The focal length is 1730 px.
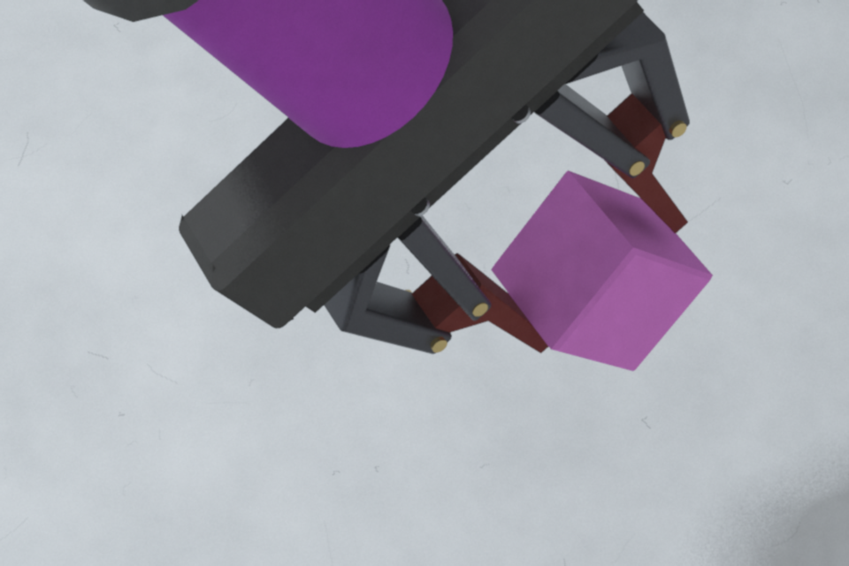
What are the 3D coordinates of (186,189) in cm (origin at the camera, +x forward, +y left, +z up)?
(72.6, 10.0, 3.9)

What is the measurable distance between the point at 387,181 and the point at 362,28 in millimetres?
55

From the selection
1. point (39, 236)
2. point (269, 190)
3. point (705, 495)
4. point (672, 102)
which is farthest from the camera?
point (39, 236)

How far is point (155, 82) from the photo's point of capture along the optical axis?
0.753 metres

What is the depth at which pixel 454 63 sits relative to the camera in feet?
1.321

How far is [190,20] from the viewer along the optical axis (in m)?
0.357

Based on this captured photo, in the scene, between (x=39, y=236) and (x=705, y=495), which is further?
(x=39, y=236)

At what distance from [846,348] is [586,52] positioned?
0.300m

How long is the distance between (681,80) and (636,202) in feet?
0.820

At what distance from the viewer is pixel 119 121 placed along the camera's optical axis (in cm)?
74.3

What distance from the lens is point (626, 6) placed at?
41.5 centimetres

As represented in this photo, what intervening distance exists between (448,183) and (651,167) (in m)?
0.066

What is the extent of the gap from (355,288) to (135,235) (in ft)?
0.955

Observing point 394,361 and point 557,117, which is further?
point 394,361

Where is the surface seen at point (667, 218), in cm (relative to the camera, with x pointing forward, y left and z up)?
(48.9, -6.8, 1.8)

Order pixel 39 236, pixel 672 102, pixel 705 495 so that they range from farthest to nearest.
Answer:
pixel 39 236
pixel 705 495
pixel 672 102

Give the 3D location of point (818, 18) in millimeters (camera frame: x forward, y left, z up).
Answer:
(763, -173, 117)

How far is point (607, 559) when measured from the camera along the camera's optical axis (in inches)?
25.41

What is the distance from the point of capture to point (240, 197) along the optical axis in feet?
1.367

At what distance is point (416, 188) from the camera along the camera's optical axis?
42.3 cm

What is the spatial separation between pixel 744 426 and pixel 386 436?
139 millimetres

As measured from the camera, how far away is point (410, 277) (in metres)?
0.704

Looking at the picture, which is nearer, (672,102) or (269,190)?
(269,190)
